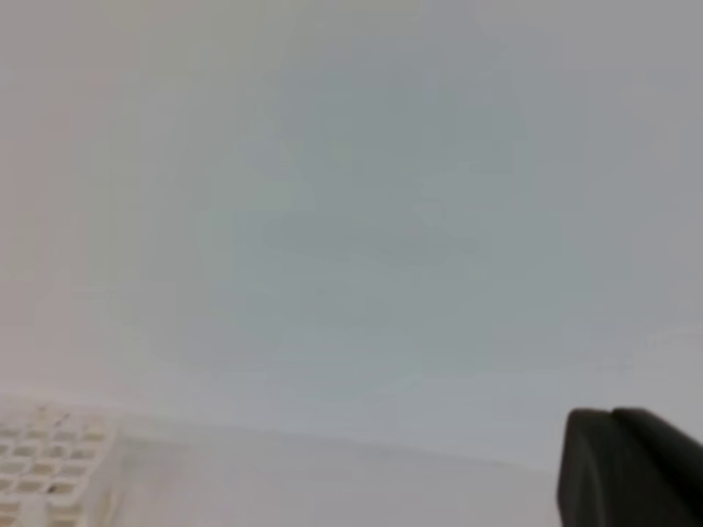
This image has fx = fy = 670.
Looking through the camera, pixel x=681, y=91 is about 39 cm away.
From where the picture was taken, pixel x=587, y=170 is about 41 cm away.
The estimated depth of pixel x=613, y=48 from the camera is 39 cm.
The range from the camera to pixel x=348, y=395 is 48 cm.
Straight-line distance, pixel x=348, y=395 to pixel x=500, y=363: 11 cm.
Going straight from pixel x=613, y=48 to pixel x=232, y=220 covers 25 cm.
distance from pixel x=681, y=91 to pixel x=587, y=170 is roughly 7 cm
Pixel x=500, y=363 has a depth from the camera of 46 cm.
